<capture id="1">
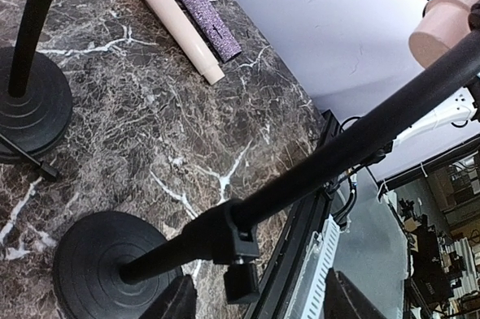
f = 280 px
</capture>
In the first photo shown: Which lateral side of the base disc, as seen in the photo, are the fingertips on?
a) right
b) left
a
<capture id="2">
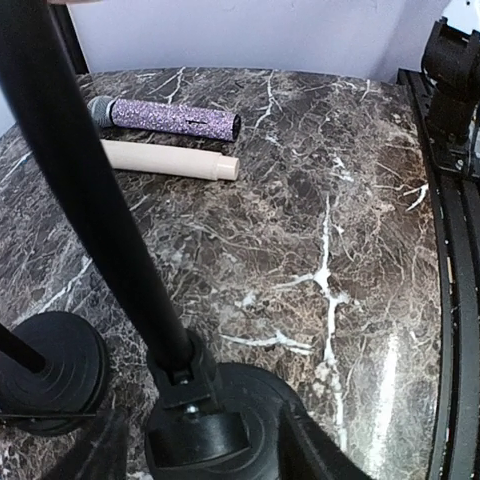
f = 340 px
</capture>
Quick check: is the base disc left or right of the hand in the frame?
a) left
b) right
a
